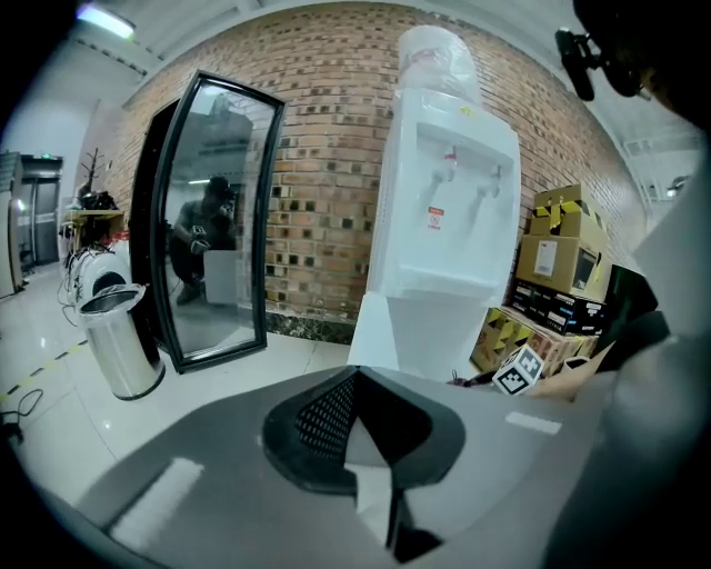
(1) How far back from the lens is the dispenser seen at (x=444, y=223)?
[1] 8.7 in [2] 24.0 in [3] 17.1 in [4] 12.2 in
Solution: [4]
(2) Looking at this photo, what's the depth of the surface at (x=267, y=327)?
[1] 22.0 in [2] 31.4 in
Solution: [2]
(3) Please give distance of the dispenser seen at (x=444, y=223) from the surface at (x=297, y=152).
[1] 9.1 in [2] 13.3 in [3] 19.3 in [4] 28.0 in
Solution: [4]
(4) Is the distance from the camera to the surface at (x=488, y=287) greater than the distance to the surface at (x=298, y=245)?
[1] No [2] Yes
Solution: [1]
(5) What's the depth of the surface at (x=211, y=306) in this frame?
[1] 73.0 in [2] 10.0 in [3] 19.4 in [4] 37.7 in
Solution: [3]
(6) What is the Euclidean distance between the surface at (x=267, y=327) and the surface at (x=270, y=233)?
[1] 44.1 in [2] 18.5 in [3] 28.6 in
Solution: [2]
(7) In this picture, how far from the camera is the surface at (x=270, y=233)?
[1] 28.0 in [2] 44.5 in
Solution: [1]
